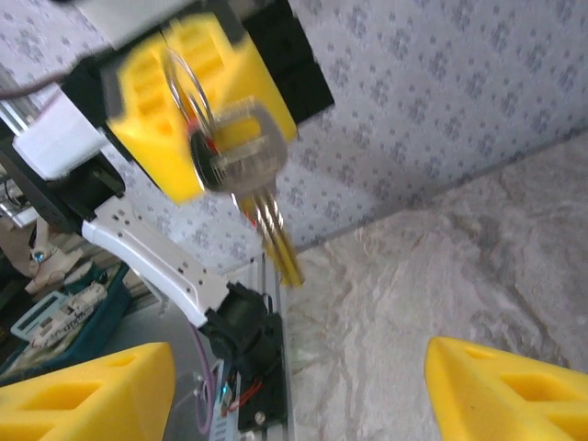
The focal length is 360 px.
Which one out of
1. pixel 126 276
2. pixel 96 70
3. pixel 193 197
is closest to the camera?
pixel 193 197

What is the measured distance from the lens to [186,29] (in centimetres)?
12.3

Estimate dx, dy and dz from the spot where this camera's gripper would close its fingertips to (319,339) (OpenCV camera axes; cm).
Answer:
(3.6, 14.8, 46.0)

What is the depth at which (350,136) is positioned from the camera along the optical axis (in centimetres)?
71.4

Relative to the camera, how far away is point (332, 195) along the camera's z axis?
0.77 metres

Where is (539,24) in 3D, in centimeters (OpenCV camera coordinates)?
(44.1, -35.5, 64.1)

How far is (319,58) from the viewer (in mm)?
641

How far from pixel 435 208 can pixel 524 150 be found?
257 mm

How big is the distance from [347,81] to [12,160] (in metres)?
0.53

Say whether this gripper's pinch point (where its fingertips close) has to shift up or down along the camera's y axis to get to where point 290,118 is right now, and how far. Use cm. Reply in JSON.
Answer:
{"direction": "up", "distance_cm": 6.9}

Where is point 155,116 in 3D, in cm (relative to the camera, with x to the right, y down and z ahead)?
(-4.0, -3.0, 10.3)

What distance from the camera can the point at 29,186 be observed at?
0.40m

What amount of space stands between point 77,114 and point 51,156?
0.09 m

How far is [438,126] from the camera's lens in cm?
71.8

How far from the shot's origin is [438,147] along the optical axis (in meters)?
0.74

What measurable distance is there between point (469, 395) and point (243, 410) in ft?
1.60

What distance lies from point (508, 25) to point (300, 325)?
0.65 m

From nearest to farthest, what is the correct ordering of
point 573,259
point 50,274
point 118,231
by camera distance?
point 118,231
point 573,259
point 50,274

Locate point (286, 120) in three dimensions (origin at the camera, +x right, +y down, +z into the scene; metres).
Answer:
(-0.003, -0.032, 0.115)

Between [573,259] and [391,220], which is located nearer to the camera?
[573,259]

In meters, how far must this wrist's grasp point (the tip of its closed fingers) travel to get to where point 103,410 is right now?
0.05

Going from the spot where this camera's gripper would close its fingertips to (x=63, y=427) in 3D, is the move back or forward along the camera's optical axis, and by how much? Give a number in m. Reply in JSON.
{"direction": "back", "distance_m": 0.037}

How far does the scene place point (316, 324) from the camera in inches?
22.85

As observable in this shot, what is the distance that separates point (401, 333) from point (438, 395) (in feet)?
1.45

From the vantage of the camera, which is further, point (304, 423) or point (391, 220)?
point (391, 220)

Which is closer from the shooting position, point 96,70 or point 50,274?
point 96,70

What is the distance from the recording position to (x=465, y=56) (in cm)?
65.7
